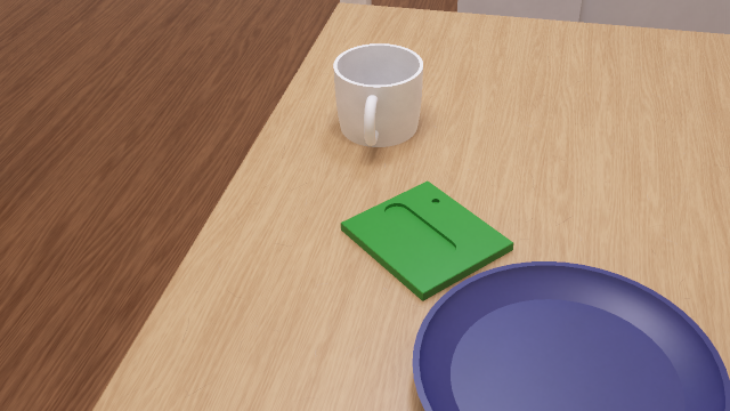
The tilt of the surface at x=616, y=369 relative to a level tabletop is 0 degrees.
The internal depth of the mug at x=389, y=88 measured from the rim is 7 centimeters.
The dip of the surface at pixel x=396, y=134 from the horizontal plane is 83 degrees.
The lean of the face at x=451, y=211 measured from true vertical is 90 degrees.
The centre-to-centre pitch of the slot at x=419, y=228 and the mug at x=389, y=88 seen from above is 17 centimeters.
